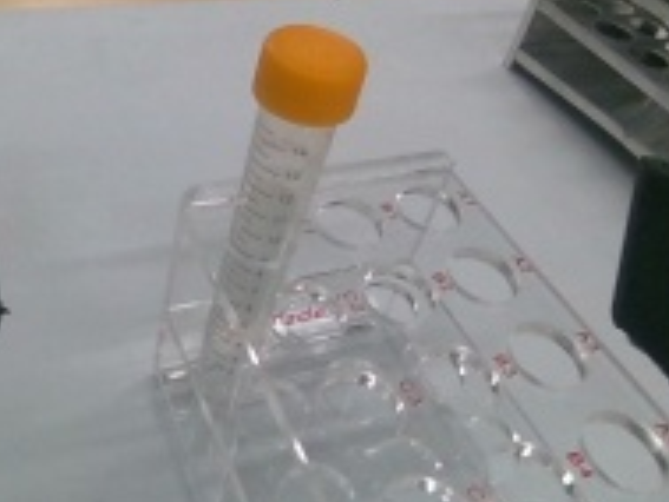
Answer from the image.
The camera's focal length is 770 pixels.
### Depth-wise, which is further back, the surface at (263, 136) or the surface at (185, 380)? Format: JSON
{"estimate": "surface at (185, 380)"}

### Roughly how much farther back than the surface at (649, 266) is the surface at (461, 213), in centimeters? Format: JSON
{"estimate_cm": 9.8}

### the depth at the surface at (86, 337), in centimeters? Format: JSON
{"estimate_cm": 23.0}

### Which one is more distant from the lens: the surface at (122, 464) or the surface at (384, 54)? Format: JSON
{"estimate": "surface at (384, 54)"}

### What's the distance between the surface at (122, 464) and the surface at (86, 337), in centimeters? Format: JSON
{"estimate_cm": 4.3}

